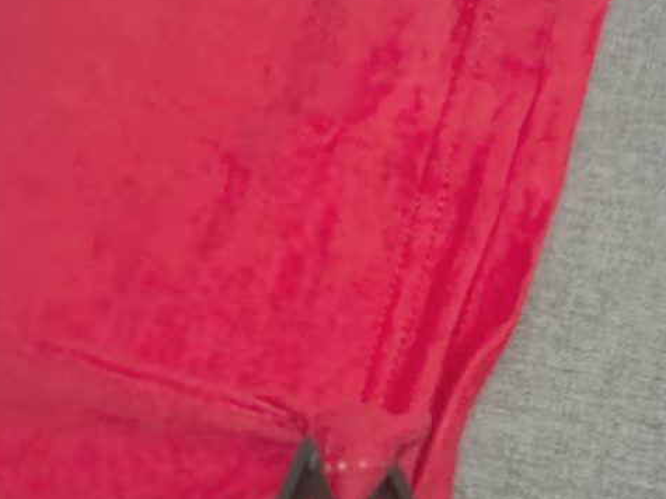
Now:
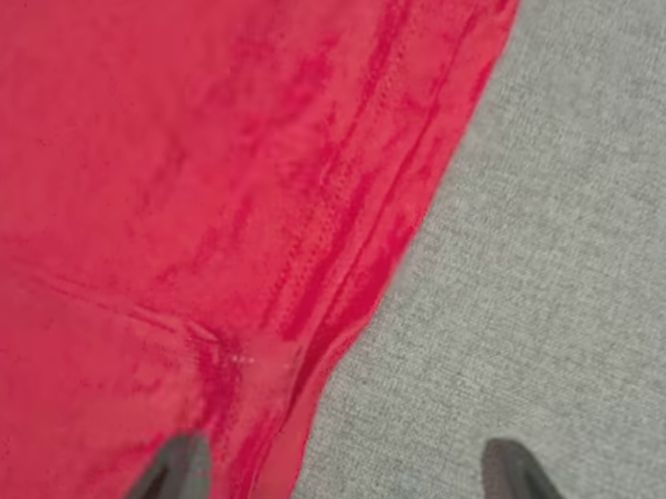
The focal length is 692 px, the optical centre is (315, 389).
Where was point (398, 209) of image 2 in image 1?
[526, 186]
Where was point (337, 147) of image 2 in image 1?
[432, 133]
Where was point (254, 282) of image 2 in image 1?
[355, 304]
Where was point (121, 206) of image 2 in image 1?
[177, 247]
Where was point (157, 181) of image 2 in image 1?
[218, 211]
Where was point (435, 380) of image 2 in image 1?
[632, 394]
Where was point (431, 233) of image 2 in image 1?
[576, 211]
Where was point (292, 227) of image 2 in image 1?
[393, 231]
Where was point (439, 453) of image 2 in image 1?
[665, 496]
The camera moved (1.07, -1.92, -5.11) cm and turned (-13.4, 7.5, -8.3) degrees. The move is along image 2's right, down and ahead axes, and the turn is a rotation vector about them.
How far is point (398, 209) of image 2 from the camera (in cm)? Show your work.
In image 1: (526, 186)
Lens distortion: small
Corrected for the turn = (526, 186) rotated by (13.4, -7.5, 8.3) degrees = (486, 35)
Disparity in y = 35 - 209 = -174 px
Pixels from centre = 35 - 389 = -354 px
Depth = (focal length * move down - pixels from centre * move ahead) / disparity = (692 * (-1.92) - (-354) * (-5.11)) / (-174) = (-1328.64 - 1808.94) / (-174) = -3137.58 / (-174) = 18.0 cm
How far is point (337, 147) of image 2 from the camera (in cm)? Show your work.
In image 1: (432, 133)
Lens distortion: small
Corrected for the turn = (432, 133) rotated by (13.4, -7.5, 8.3) degrees = (401, -49)
Disparity in y = -49 - 147 = -196 px
Pixels from centre = -49 - 389 = -438 px
Depth = (focal length * move down - pixels from centre * move ahead) / disparity = (692 * (-1.92) - (-438) * (-5.11)) / (-196) = (-1328.64 - 2238.18) / (-196) = -3566.82 / (-196) = 18.2 cm
